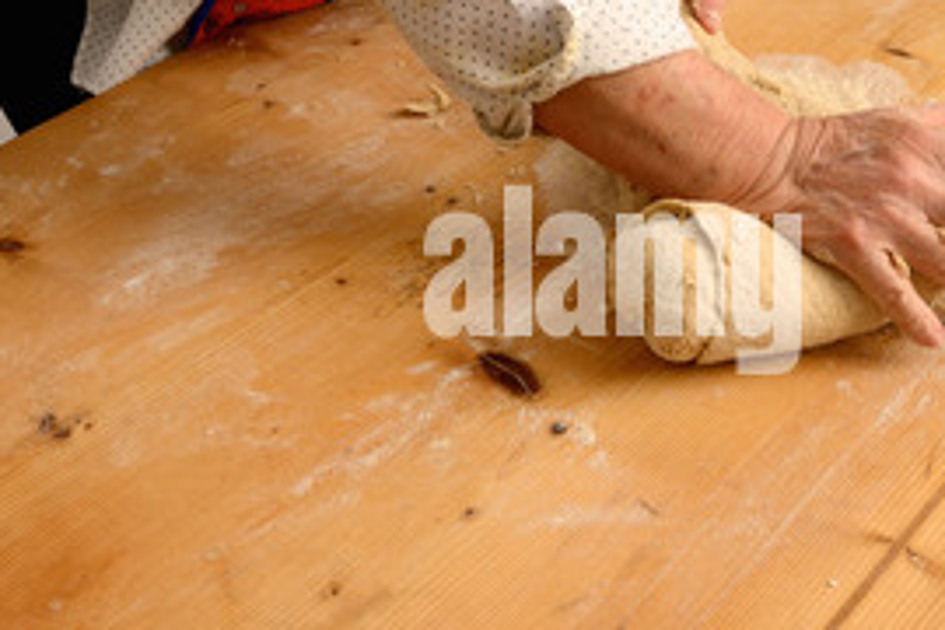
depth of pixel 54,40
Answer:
135.3 cm
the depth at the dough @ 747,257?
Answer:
112.7 cm
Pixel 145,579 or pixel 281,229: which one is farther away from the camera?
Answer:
Pixel 281,229
